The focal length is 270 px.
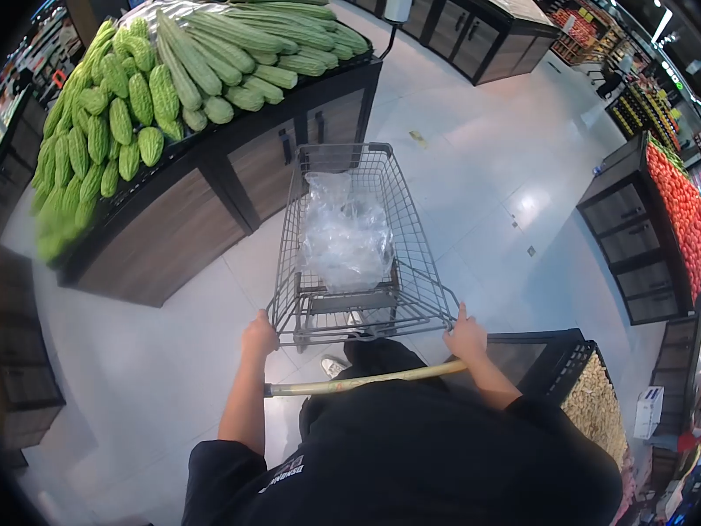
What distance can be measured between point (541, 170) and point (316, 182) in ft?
6.28

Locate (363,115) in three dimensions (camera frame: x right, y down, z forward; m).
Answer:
(0.052, -0.680, 1.108)

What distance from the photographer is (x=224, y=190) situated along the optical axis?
0.97m

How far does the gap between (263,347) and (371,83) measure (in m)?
1.05

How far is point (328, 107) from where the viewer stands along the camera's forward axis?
93.9 cm

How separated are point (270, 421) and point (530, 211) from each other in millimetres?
2179

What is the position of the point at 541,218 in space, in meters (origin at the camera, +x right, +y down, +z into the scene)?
(1.403, -0.330, 1.594)

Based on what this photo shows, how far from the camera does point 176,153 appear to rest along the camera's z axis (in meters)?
0.67

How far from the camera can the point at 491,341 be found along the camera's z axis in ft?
3.53

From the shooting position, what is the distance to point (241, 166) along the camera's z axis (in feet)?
3.06

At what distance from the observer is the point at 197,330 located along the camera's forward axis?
139.6 centimetres

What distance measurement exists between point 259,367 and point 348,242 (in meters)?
0.57

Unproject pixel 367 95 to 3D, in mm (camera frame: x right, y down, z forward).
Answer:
(62, -722, 994)

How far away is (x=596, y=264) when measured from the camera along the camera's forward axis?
153.3cm

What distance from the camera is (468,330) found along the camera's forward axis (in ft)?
1.80

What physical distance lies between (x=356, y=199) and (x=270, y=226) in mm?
600

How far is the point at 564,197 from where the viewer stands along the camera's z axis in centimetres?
166.4

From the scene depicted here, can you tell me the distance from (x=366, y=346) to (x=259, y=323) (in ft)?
1.24
